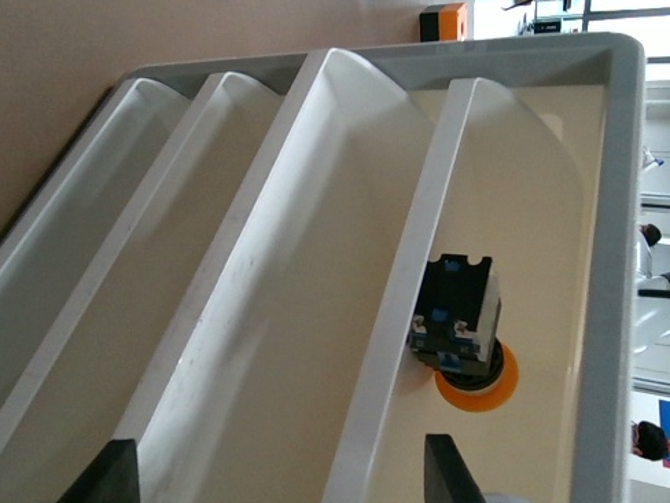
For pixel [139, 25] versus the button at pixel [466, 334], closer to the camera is the button at pixel [466, 334].
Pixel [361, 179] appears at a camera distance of 260 mm.
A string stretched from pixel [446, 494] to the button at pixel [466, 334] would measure 76 mm.
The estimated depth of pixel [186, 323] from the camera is 185 mm.
